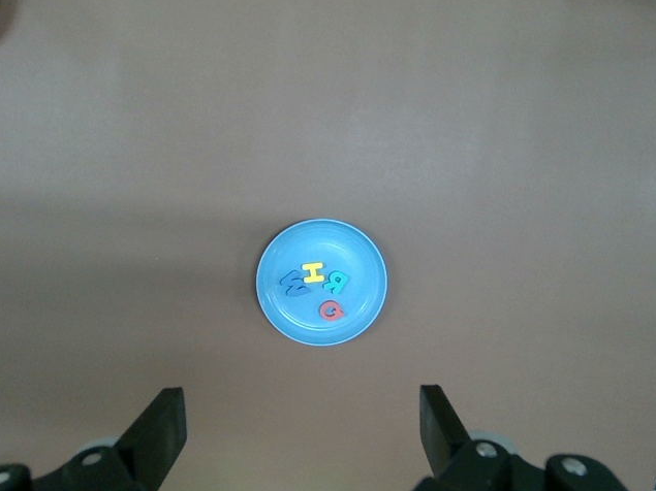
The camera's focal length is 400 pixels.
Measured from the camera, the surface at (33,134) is 0.583m away.
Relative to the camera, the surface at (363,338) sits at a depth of 0.641m.
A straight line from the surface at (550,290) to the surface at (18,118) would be 0.849m long.
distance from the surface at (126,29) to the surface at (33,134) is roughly 0.206m
